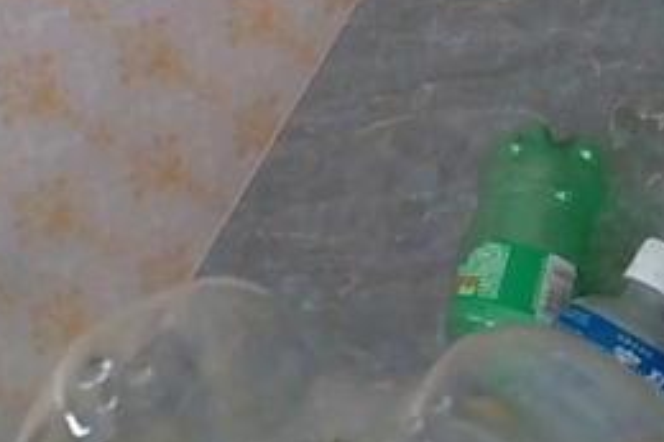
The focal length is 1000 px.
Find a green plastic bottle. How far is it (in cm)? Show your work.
Pixel: (524, 243)
Edge pixels: (470, 223), (586, 254)
Size in the image = √((586 - 470)² + (254 - 223)²) = 120 px
Physical size ≈ 5.6 cm
Distance from the camera = focal length · physical size / size in the image = 1000 · 5.6 / 120 = 46.7 cm
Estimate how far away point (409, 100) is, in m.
0.66
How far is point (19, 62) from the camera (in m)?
0.71
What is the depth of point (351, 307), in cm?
60.5
